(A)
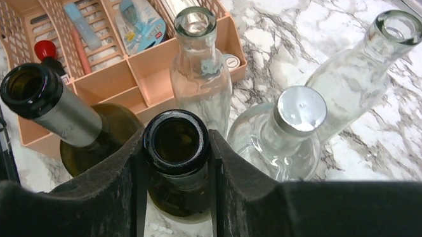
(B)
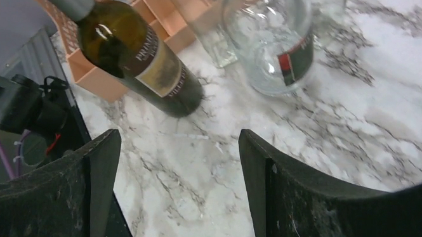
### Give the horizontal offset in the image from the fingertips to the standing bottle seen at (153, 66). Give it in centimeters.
3.5 centimetres to the left

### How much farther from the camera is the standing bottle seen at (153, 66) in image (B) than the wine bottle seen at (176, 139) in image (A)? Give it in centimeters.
17.4 centimetres

